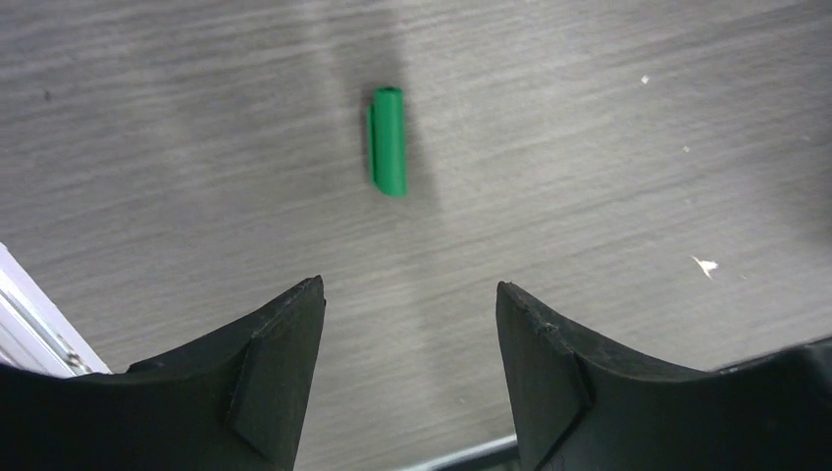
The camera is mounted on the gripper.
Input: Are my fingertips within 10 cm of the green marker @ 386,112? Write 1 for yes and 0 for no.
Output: 1
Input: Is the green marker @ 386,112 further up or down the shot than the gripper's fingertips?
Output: up
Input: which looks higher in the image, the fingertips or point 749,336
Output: the fingertips
